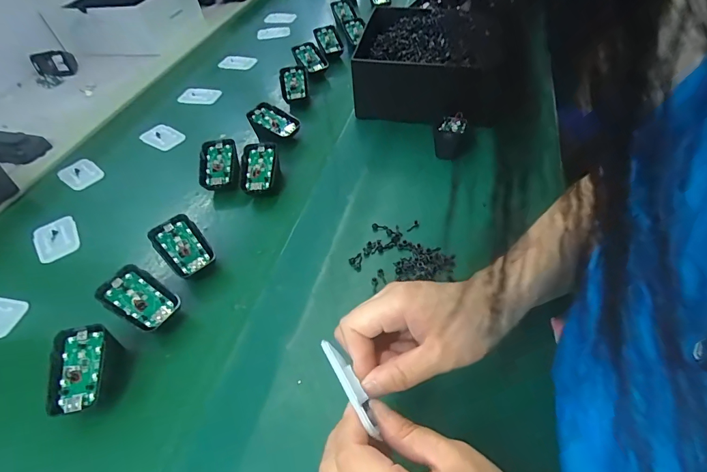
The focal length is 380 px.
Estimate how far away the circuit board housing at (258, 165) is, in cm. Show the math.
Edge pixels: (260, 142), (260, 194)
True size: about 6.5 cm
Apparent size = 194 - 142 = 52 px
Depth = focal length * true size / apparent size = 380 * 6.5 / 52 = 47.5 cm
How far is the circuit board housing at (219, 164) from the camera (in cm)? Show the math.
Edge pixels: (220, 139), (219, 190)
True size: about 6.6 cm
Apparent size = sqrt((220 - 219)^2 + (190 - 139)^2) = 51 px
Depth = focal length * true size / apparent size = 380 * 6.6 / 51 = 49.2 cm
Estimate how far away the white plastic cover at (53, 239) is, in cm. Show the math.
Edge pixels: (35, 249), (77, 231)
True size: about 5.6 cm
Apparent size = sqrt((77 - 35)^2 + (249 - 231)^2) = 46 px
Depth = focal length * true size / apparent size = 380 * 5.6 / 46 = 46.3 cm
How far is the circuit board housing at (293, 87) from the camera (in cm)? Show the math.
Edge pixels: (292, 66), (292, 104)
True size: about 6.1 cm
Apparent size = 104 - 66 = 38 px
Depth = focal length * true size / apparent size = 380 * 6.1 / 38 = 61.0 cm
